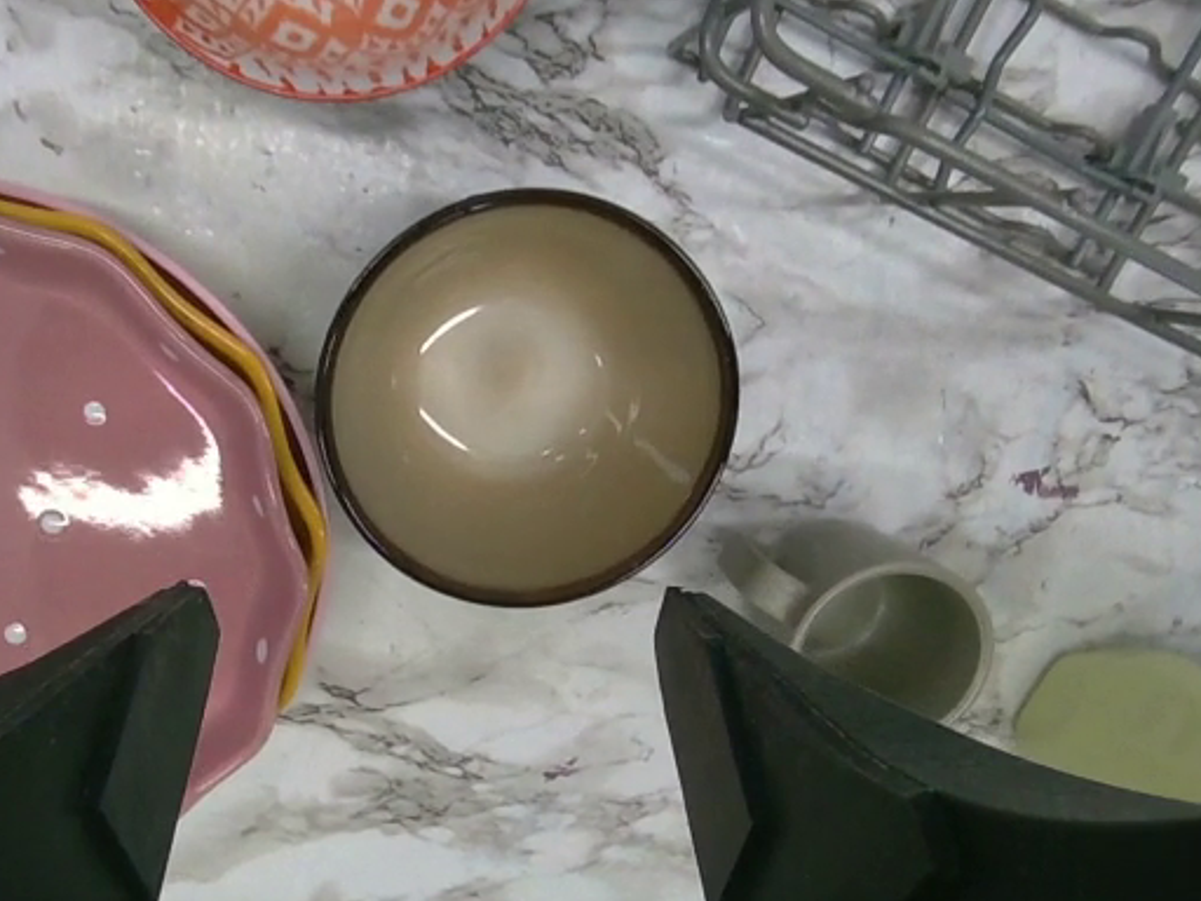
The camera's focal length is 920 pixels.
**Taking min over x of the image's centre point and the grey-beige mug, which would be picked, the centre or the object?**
the centre

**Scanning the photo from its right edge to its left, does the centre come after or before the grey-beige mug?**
after

